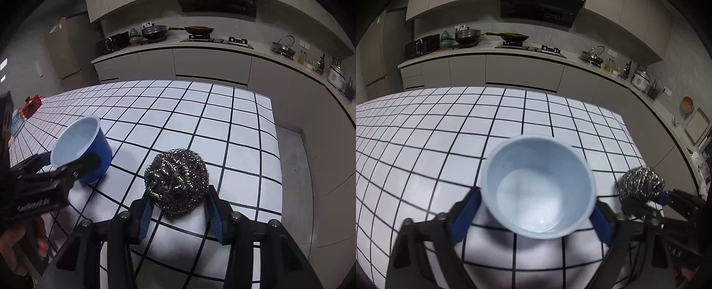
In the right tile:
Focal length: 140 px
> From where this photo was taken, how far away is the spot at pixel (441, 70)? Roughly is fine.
108 centimeters
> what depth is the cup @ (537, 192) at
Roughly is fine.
13 centimeters
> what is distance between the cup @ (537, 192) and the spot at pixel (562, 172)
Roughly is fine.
3 centimeters
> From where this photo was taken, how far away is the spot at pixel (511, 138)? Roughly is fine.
12 centimeters
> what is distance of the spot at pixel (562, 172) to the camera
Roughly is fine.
13 centimeters
